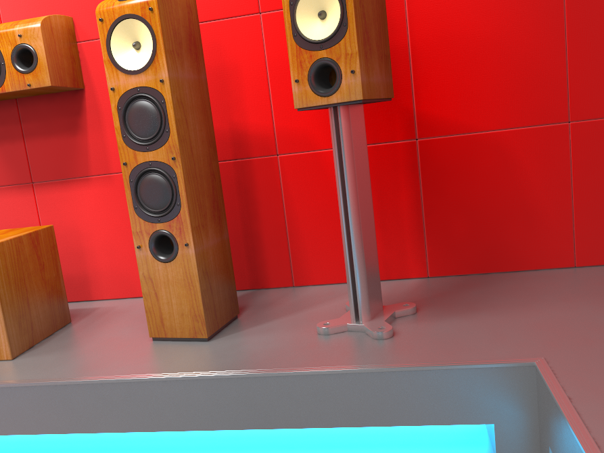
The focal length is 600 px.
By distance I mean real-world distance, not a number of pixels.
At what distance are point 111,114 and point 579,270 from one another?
5.82ft

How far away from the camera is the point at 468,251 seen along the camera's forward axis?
7.05 ft

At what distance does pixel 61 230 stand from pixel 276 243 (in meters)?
0.88

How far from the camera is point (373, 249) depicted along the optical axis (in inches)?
69.3

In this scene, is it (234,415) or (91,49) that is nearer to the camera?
(234,415)

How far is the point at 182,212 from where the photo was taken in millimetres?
1714

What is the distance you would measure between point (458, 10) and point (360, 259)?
0.94m

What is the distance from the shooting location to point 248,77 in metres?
2.15

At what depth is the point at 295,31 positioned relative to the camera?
1.59 meters

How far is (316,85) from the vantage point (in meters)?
1.60

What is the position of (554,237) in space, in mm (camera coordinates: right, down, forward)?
(875, 39, 2095)

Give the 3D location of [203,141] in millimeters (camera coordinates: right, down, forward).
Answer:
(-298, -258, 1816)

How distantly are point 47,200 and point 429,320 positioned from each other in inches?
61.5

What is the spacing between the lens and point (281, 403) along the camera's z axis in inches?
59.2

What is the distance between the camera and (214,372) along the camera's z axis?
60.4 inches

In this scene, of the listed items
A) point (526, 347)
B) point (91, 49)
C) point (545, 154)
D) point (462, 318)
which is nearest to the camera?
point (526, 347)

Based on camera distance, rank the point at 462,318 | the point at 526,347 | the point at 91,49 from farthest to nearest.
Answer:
1. the point at 91,49
2. the point at 462,318
3. the point at 526,347

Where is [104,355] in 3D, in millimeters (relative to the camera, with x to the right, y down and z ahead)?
(-584, 383, 1758)

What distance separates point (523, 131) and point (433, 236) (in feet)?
1.53

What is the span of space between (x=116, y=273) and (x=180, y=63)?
1.01 metres

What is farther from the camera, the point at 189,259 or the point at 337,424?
the point at 189,259

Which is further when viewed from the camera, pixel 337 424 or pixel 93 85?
pixel 93 85

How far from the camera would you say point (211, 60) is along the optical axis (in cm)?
216
